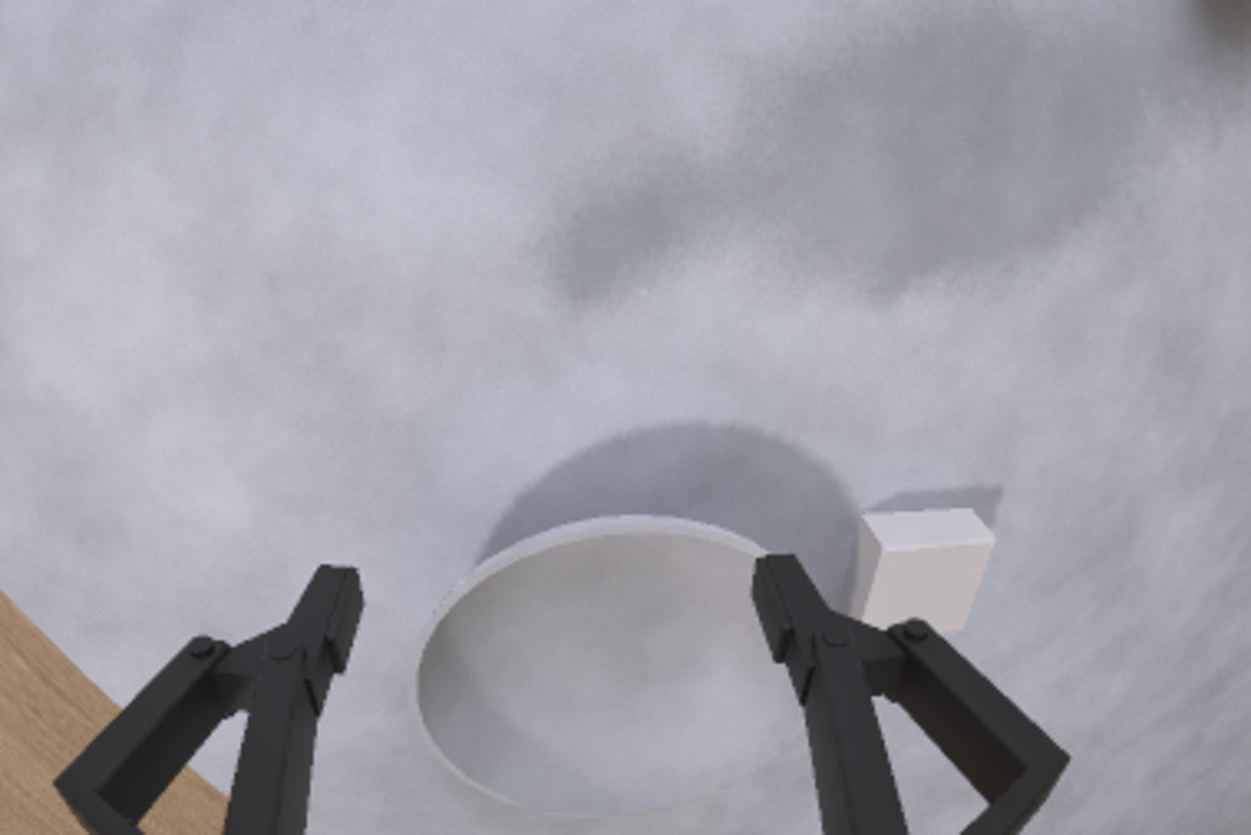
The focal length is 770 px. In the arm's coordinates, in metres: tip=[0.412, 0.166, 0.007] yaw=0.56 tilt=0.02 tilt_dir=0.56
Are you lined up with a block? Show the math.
Block: pixel (915, 569)
Going straight down, the gripper lands at: (546, 403)
Gap right in the picture ≈ 0.117 m
Gap up in the picture ≈ -0.053 m
Picture right, in the arm's axes = (cos(yaw), sin(yaw)) = (cos(0.56), sin(0.56)) = (0.847, 0.531)
Picture up, in the arm's axes = (-sin(yaw), cos(yaw)) = (-0.531, 0.847)
Move = gap right × picture right + gap up × picture up = 0.117 × (0.847, 0.531) + (-0.053) × (-0.531, 0.847) = (0.127, 0.017) m
Goal = tip + move = (0.412, 0.166) + (0.127, 0.017) = (0.539, 0.183) m
Distance to move = √(0.127² + 0.017²) = 0.128 m
Lined up (within 0.02 m)? 0.128 ≥ 0.02, so no
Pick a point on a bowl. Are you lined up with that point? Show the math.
Bowl: pixel (605, 671)
Going straight down, the gripper lands at: (546, 403)
Gap right in the picture ≈ 0.018 m
Gap up in the picture ≈ -0.103 m
Picture right, in the arm's axes = (cos(yaw), sin(yaw)) = (cos(0.56), sin(0.56)) = (0.847, 0.531)
Picture up, in the arm's axes = (-sin(yaw), cos(yaw)) = (-0.531, 0.847)
Move = gap right × picture right + gap up × picture up = 0.018 × (0.847, 0.531) + (-0.103) × (-0.531, 0.847) = (0.070, -0.078) m
Goal = tip + move = (0.412, 0.166) + (0.070, -0.078) = (0.482, 0.088) m
Distance to move = √(0.070² + (-0.078)²) = 0.105 m
Lined up (within 0.02 m)? 0.105 ≥ 0.02, so no
